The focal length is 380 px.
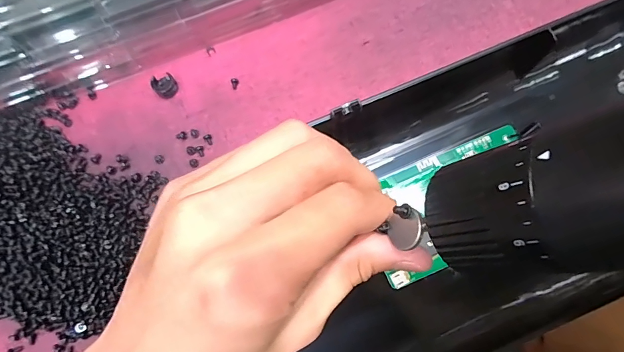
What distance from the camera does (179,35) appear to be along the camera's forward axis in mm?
265

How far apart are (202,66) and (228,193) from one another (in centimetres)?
17.0

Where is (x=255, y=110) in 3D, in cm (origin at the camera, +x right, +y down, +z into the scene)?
(-3.6, -4.1, 24.8)

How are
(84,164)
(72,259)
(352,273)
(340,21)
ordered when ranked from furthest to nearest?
(340,21), (84,164), (72,259), (352,273)

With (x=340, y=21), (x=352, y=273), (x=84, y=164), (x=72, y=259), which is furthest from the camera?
(x=340, y=21)

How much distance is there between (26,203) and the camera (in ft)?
0.71

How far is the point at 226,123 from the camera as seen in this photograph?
245 mm

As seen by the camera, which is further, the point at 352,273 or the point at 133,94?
the point at 133,94

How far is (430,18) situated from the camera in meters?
0.27

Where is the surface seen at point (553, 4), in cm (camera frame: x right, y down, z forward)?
(16.2, -11.4, 27.0)

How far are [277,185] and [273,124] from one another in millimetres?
129

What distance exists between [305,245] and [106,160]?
0.602 ft

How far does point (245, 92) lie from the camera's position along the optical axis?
0.25 meters

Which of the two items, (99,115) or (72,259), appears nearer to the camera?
(72,259)

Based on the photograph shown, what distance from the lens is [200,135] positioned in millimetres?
243

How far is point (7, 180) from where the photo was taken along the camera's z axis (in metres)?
0.22

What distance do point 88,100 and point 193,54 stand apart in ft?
0.24

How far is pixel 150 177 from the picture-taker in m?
0.23

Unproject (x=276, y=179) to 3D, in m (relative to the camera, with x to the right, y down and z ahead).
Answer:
(-0.011, 0.001, 0.120)

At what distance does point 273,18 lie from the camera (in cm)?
26.8

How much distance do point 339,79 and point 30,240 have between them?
0.20 m

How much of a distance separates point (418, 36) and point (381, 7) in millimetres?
33
